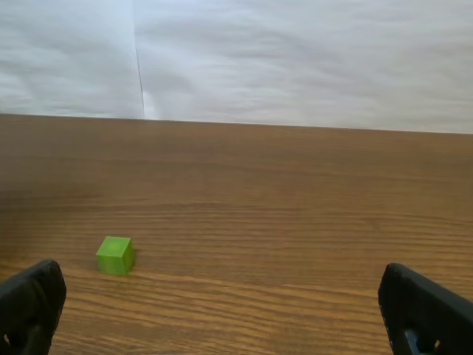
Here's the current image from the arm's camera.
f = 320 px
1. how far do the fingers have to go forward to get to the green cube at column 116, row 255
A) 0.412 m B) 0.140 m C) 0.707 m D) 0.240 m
B
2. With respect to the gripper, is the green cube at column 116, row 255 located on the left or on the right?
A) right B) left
B
